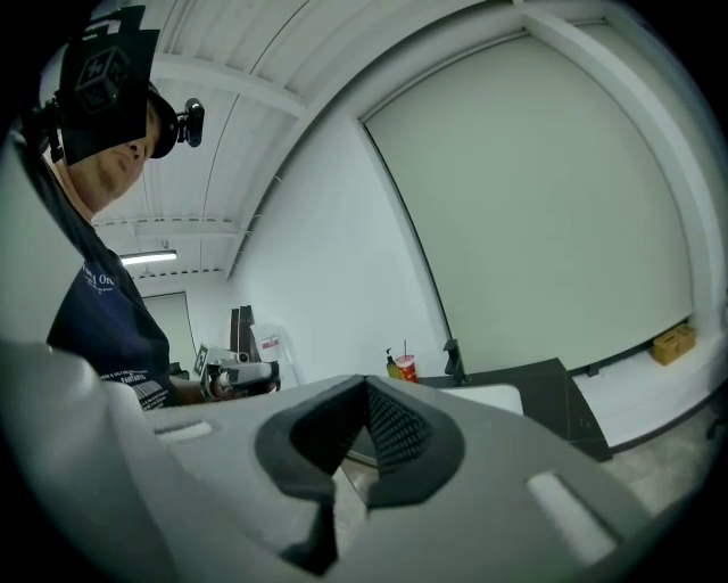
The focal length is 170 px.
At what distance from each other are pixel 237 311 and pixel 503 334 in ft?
10.073

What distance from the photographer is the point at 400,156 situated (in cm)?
87.2

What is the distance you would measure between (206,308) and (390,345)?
3.865 metres

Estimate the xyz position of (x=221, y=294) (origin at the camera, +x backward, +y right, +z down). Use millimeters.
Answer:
(-3037, -3108, 46)

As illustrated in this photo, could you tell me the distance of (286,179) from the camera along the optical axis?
1.406m

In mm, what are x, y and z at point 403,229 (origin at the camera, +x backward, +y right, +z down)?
(-836, 184, -318)

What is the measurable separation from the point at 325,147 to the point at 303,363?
1.858m

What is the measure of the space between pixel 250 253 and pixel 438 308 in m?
2.496

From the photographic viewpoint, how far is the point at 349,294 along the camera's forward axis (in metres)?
1.041

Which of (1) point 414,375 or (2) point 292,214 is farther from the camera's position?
(2) point 292,214

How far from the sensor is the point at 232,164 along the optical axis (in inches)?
46.65

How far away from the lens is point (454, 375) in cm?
59.6

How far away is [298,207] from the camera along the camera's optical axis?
1300 mm

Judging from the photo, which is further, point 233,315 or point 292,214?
point 233,315

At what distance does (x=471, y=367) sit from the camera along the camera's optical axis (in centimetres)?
78.9

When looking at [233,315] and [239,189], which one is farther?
[233,315]

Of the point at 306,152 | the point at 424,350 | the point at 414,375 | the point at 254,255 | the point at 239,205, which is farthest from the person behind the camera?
the point at 254,255

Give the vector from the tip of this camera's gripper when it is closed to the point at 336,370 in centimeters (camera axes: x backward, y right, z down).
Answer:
(-111.7, -22.6, 53.8)

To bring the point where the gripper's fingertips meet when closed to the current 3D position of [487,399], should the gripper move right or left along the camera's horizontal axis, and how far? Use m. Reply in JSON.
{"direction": "right", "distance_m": 0.431}

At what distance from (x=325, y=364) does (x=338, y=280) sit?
70.2 cm

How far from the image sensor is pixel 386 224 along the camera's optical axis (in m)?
0.833

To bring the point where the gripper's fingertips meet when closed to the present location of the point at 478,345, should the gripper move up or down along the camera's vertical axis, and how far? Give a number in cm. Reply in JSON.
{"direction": "down", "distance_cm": 21.6}

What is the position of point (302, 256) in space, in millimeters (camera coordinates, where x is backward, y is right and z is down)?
(-1319, -521, -284)

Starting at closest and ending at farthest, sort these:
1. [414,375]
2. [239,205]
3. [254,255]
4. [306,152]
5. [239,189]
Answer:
[414,375] < [306,152] < [239,189] < [239,205] < [254,255]

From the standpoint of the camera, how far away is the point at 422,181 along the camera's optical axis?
82.6 cm

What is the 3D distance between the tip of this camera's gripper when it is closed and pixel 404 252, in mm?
750

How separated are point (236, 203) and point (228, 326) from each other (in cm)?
188.9
